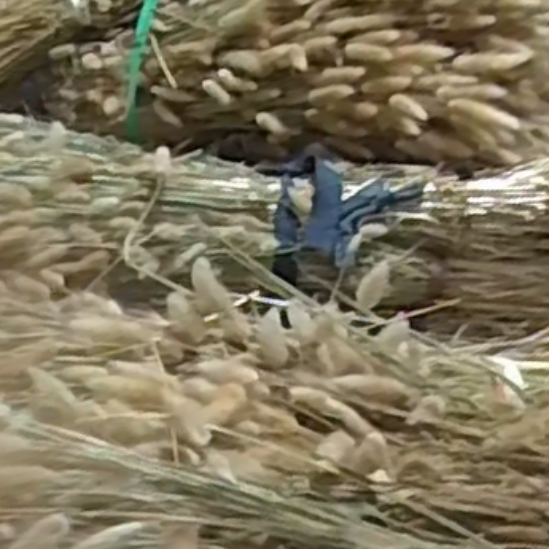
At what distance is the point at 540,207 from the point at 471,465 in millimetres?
319

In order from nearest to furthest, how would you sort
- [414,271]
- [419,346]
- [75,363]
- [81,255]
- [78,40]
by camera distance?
1. [75,363]
2. [419,346]
3. [81,255]
4. [414,271]
5. [78,40]

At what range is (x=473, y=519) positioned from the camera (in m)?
0.645

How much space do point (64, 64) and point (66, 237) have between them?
1.166 ft

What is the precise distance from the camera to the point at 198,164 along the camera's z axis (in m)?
0.974

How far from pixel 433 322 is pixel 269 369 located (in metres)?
0.301

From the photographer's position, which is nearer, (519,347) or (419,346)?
(419,346)

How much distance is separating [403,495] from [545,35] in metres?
0.609

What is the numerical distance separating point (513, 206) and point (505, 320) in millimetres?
104

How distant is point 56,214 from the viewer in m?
0.839

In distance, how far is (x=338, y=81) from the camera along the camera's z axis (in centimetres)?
98.1

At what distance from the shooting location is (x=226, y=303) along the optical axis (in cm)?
71.4

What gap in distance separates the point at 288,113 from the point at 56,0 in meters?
0.299

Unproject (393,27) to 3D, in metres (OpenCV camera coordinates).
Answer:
(0.115, -0.239, 0.991)

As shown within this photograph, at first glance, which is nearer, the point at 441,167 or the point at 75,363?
the point at 75,363

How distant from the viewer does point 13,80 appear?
1085 millimetres

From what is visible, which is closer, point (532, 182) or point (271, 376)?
point (271, 376)

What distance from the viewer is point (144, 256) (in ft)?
2.766

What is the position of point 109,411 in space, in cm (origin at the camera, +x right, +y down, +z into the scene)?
(-10.0, 8.3, 61.3)

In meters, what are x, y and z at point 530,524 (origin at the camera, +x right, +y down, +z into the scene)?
(0.158, 0.155, 0.648)

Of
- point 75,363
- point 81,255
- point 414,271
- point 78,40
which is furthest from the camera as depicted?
point 78,40

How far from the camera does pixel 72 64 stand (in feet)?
3.624

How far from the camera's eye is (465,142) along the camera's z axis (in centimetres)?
99.3
